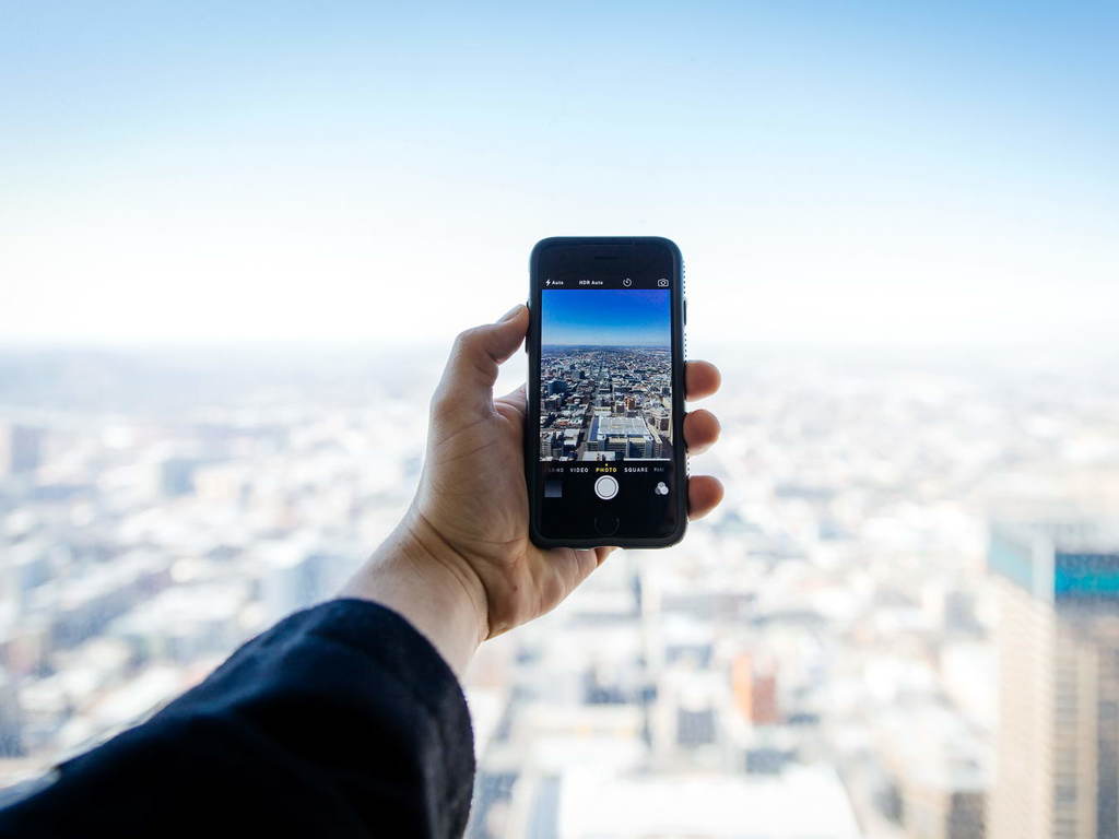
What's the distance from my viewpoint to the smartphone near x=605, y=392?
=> 16.7 in
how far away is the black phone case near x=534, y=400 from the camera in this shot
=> 16.6 in
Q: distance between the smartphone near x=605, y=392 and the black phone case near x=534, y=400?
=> 1.3 in
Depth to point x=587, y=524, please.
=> 16.3 in
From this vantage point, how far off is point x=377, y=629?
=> 11.1 in
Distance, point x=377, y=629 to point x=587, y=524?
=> 5.9 in
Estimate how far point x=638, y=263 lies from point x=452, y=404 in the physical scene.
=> 4.3 in
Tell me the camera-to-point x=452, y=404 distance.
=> 15.8 in
